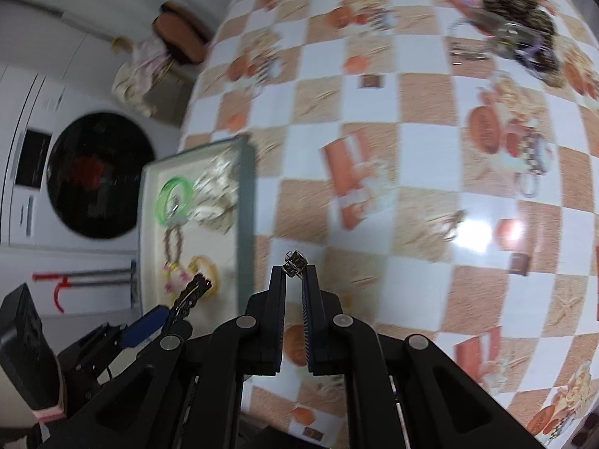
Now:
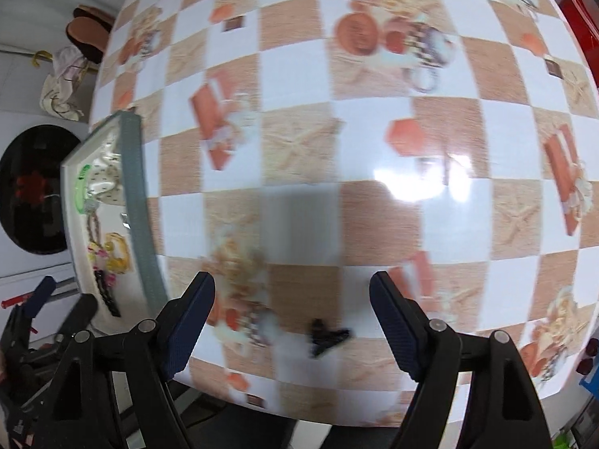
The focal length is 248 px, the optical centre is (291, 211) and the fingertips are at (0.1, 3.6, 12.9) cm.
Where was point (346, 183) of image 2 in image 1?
[458, 266]
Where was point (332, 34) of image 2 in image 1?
[465, 124]
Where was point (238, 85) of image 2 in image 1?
[376, 150]
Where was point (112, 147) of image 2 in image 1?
[225, 174]
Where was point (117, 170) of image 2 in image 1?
[229, 200]
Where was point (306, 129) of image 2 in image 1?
[437, 214]
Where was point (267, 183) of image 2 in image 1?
[394, 252]
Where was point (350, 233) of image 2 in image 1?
[452, 307]
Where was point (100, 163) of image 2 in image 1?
[213, 189]
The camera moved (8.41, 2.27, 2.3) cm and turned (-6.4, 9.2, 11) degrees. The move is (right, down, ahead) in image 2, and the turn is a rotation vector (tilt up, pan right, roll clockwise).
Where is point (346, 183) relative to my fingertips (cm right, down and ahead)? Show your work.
Match in image 1: (458, 266)
Lens distortion: too large to triangulate
Depth ≈ 18.8 cm
Right of the camera = (x - centre x) × depth / focal length = (346 - 291) × 18.8 / 248 = 4.2 cm
Down from the camera = (y - centre y) × depth / focal length = (183 - 211) × 18.8 / 248 = -2.1 cm
From the fingertips = (right, down, depth) - fingertips = (4.2, -2.1, 18.8) - (0.1, 3.6, 12.9) = (4.1, -5.7, 5.9) cm
Between the fingers? no
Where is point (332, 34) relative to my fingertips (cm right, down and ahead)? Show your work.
Match in image 1: (465, 124)
Lens distortion: too large to triangulate
Depth ≈ 18.1 cm
Right of the camera ≈ 3.7 cm
Down from the camera ≈ -16.1 cm
From the fingertips = (right, down, depth) - fingertips = (3.7, -16.1, 18.1) - (0.1, 3.6, 12.9) = (3.6, -19.7, 5.2) cm
Between the fingers? no
